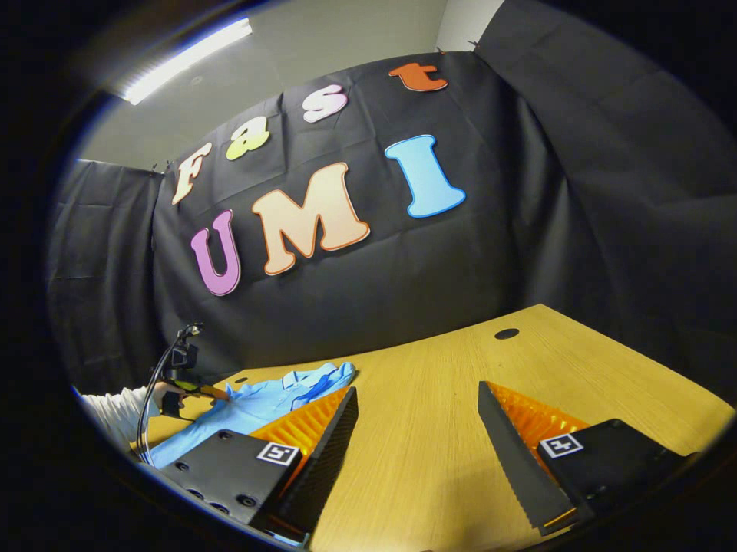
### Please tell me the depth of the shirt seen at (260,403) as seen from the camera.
469 millimetres

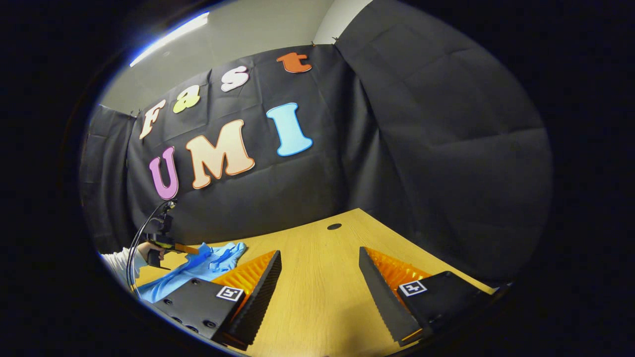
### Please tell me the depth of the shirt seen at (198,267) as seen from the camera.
367 millimetres

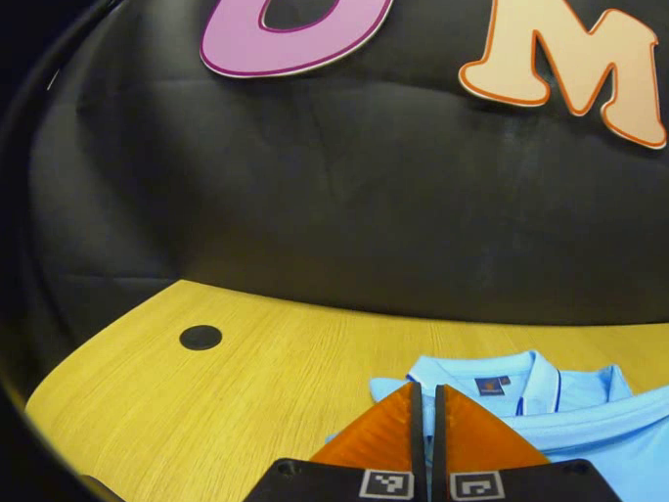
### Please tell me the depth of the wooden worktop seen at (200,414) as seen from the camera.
231 millimetres

